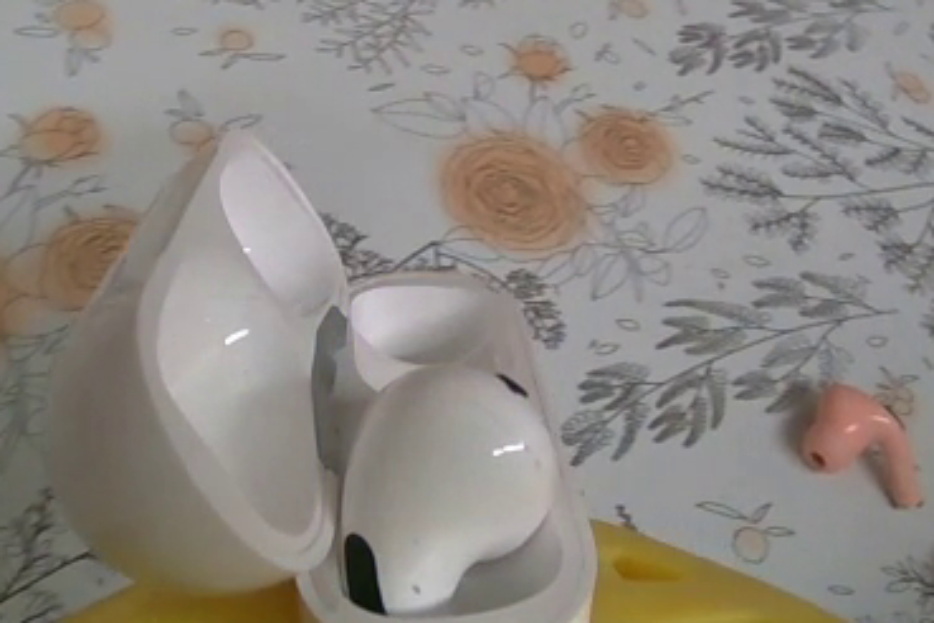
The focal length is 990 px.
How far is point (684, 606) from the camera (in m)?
0.070
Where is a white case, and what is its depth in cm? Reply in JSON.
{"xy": [451, 621], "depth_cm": 6.3}
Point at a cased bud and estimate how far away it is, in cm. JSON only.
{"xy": [451, 479], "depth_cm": 6.5}
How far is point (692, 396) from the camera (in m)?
0.237
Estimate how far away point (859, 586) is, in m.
0.216
